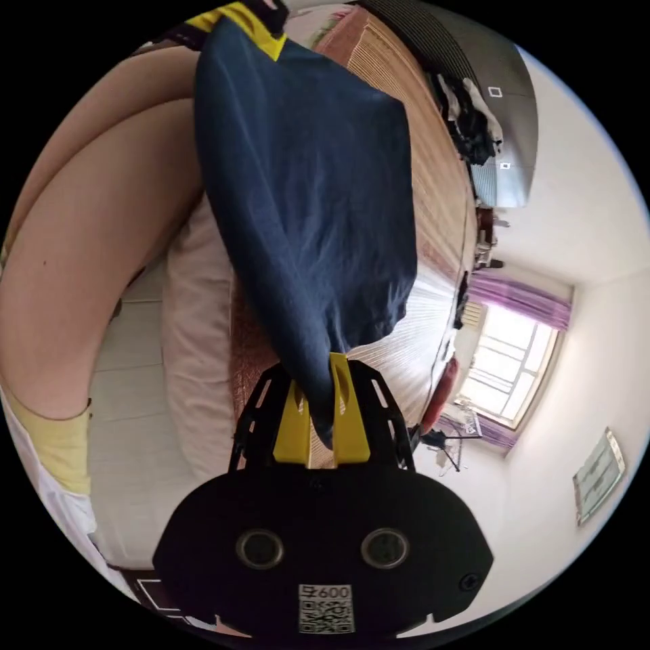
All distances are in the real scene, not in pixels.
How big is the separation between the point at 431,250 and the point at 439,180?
0.837ft

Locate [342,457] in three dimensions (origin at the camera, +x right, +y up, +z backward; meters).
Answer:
(0.006, -0.043, -0.058)

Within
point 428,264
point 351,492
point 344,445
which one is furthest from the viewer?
point 428,264

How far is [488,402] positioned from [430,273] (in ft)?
15.02

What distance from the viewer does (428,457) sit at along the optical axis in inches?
111.24

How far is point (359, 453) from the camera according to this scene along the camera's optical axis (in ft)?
0.19

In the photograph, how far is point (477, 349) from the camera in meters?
3.33

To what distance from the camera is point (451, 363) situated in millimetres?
1488

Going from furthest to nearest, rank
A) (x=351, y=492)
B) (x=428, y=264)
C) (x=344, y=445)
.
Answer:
1. (x=428, y=264)
2. (x=344, y=445)
3. (x=351, y=492)

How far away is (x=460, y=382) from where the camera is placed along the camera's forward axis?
3.57m

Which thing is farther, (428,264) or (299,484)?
(428,264)

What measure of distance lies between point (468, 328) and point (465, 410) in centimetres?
167.8

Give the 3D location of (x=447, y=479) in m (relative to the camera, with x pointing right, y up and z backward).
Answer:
(2.206, -2.639, -2.392)

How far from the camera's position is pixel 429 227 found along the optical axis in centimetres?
44.6

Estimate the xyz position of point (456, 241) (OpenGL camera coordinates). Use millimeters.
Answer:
(631, 437, -727)

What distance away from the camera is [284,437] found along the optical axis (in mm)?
65

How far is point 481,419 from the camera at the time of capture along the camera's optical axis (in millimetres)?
3104

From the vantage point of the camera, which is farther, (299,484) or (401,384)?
(401,384)

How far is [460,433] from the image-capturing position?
98.85 inches

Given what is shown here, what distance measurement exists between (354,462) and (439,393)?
1637mm

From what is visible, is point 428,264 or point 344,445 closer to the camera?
point 344,445

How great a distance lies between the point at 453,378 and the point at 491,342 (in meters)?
2.99

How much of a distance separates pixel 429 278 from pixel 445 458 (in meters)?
3.08
